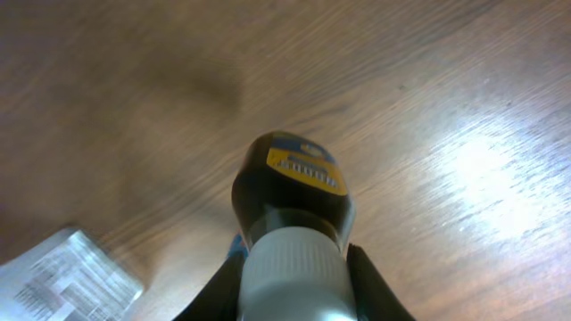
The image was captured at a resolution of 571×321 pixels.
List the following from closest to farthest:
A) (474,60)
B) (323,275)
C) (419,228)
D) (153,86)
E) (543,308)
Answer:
(323,275)
(474,60)
(153,86)
(419,228)
(543,308)

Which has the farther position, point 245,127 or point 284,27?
point 245,127

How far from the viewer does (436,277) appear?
291 millimetres

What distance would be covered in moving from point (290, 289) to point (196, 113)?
212 millimetres

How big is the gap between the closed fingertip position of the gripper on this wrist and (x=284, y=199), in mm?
22

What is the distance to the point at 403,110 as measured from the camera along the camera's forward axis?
0.783 feet

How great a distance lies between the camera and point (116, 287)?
29.1 centimetres

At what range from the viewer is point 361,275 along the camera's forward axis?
0.243 ft

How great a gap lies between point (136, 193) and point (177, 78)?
0.123 m

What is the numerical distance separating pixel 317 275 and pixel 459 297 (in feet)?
1.010

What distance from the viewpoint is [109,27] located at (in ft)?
0.767

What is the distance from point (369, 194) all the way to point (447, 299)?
149 mm

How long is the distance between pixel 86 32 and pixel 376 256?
0.329m

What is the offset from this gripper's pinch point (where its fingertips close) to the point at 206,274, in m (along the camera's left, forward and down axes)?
(0.082, 0.215, 0.089)

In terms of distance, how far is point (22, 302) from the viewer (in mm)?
223

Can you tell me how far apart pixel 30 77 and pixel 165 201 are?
159 mm

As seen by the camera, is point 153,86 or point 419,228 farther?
point 419,228

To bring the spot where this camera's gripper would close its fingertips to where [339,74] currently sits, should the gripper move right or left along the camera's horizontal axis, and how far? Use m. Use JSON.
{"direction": "right", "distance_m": 0.046}

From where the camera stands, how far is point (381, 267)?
0.292 m

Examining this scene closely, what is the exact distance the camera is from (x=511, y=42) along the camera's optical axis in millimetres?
216

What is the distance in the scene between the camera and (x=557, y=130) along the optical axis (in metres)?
0.235

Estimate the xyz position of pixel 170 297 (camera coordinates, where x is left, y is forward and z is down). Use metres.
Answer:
(0.127, 0.325, 0.156)

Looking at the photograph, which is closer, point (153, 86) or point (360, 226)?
point (153, 86)

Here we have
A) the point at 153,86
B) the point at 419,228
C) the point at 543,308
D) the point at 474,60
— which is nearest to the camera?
the point at 474,60

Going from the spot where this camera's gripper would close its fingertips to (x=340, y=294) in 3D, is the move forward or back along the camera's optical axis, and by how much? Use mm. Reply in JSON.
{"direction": "back", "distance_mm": 24}

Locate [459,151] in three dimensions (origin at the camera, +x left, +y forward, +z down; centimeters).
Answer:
(-15.2, 24.6, -0.7)

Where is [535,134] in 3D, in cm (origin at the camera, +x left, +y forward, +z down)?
(-20.9, 23.7, -2.1)
